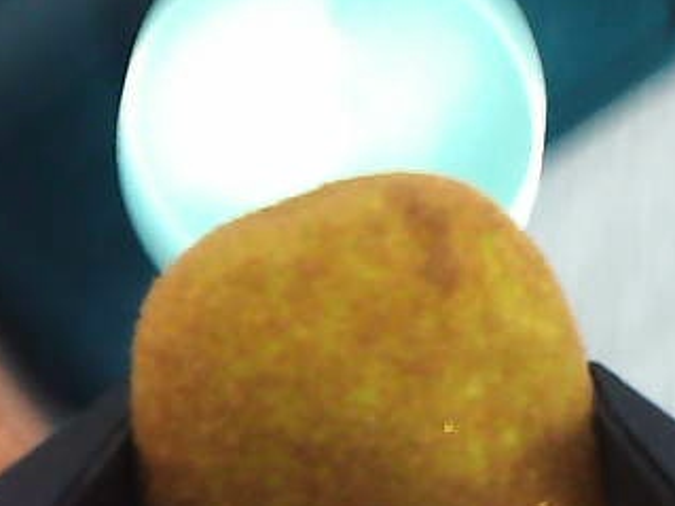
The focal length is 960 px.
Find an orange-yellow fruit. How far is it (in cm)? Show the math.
Position in the image: (365, 390)
Edge pixels: (134, 422), (591, 422)
Span in pixels = 591 - 134 = 457 px
Actual span ≈ 4.9 cm
Depth = focal length · actual span / span in pixels = 960 · 4.9 / 457 = 10.3 cm
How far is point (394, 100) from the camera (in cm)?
31.3
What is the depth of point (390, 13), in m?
0.306
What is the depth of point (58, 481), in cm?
9.3
